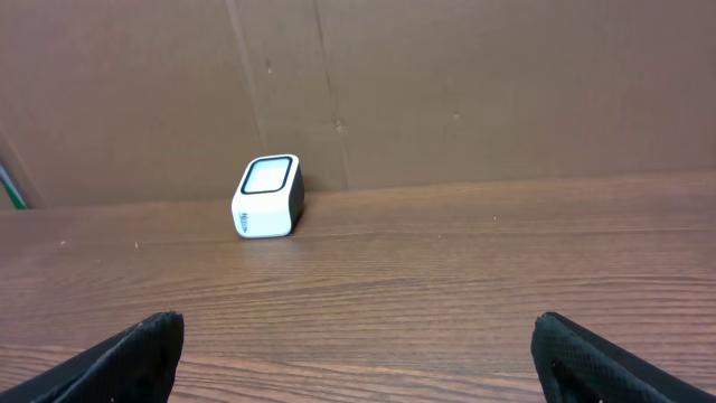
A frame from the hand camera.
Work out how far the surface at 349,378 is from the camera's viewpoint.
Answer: 0.300 m
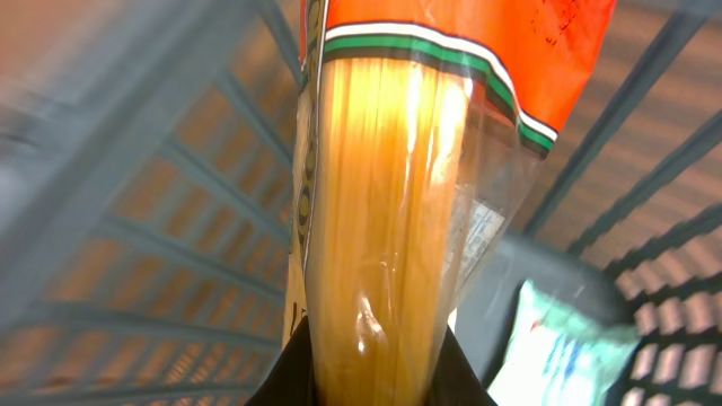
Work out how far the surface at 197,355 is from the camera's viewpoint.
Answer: 0.216 m
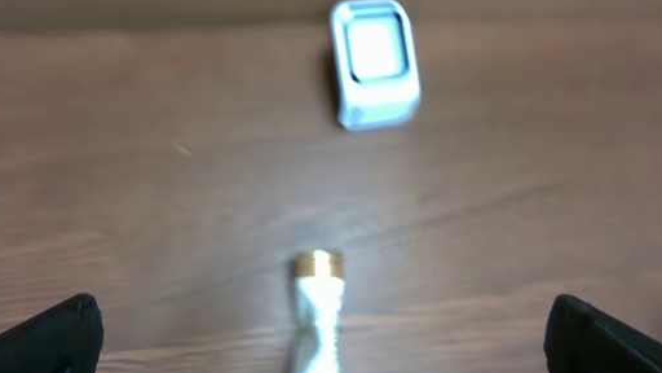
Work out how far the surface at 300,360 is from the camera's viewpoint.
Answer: 0.399 m
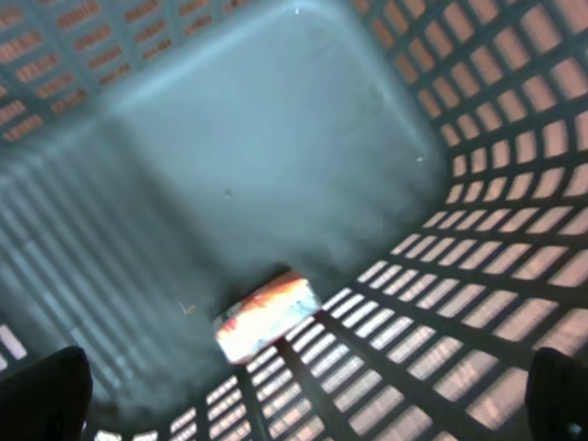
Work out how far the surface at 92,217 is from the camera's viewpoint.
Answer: 0.318 m
